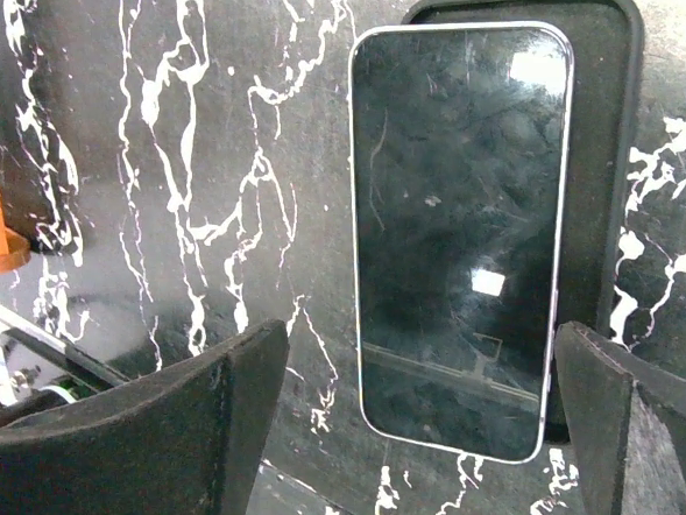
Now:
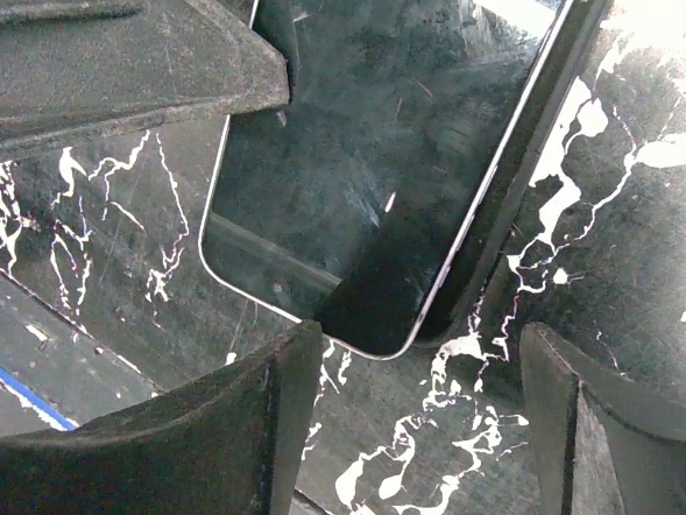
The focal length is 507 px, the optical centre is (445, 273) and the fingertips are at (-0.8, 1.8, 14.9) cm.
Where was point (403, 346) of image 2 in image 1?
[535, 448]
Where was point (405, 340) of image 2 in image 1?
[536, 443]
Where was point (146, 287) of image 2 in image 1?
[310, 422]
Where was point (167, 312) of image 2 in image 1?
[329, 441]
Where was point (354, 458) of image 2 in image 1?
out of view
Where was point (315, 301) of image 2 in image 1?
[458, 431]
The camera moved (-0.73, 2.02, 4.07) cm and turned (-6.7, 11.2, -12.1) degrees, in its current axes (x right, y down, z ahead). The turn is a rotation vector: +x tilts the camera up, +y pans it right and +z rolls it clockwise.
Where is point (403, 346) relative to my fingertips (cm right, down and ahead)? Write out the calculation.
Match in image 1: (535, 448)
Lens distortion: small
Without the rotation = (535, 448) rotated by (6.7, -11.2, 12.1) degrees = (403, 387)
Shift in y = 387 − 346 = 41 px
Pixels from centre = 387 − 273 = 114 px
Depth = (focal length × move down − pixels from centre × move ahead) / shift = (507 × 2.02 − 114 × 4.07) / 41 = (1024.14 − 463.98) / 41 = 560.16 / 41 = 13.7 cm
Right of the camera = (x − centre x) × depth / focal length = (403 − 445) × 13.7 / 507 = -1.1 cm
Down from the camera = (y − centre y) × depth / focal length = (346 − 273) × 13.7 / 507 = 2.0 cm
From the fingertips = (right, down, depth) − fingertips = (-1.1, 2.0, 13.7) − (-0.8, 1.8, 14.9) = (-0.3, 0.2, -1.2) cm
Would the fingertips close on that exact spot? yes
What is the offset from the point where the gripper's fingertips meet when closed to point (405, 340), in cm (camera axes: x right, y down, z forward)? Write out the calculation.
Match in image 1: (536, 443)
Lens distortion: small
Without the rotation = (536, 443) rotated by (6.7, -11.2, 12.1) degrees = (405, 383)
Shift in y = 383 − 340 = 43 px
Pixels from centre = 383 − 273 = 110 px
Depth = (focal length × move down − pixels from centre × move ahead) / shift = (507 × 2.02 − 110 × 4.07) / 43 = (1024.14 − 447.7) / 43 = 576.44 / 43 = 13.4 cm
Right of the camera = (x − centre x) × depth / focal length = (405 − 445) × 13.4 / 507 = -1.1 cm
Down from the camera = (y − centre y) × depth / focal length = (340 − 273) × 13.4 / 507 = 1.8 cm
From the fingertips = (right, down, depth) − fingertips = (-1.1, 1.8, 13.4) − (-0.8, 1.8, 14.9) = (-0.3, 0.0, -1.5) cm
Would the fingertips close on that exact spot? maybe
